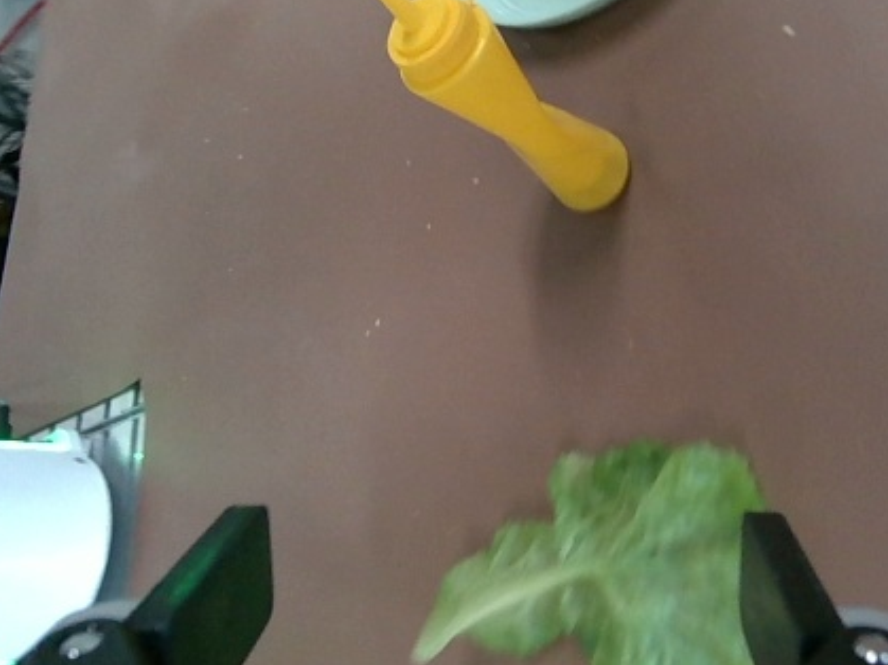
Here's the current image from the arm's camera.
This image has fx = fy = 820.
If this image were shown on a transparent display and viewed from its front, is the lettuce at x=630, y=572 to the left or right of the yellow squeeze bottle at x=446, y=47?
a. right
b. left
a.

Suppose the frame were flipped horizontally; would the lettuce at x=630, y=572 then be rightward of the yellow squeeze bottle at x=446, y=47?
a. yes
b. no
b.

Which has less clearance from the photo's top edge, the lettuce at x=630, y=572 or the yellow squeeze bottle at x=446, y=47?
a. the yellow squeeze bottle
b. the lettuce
a.

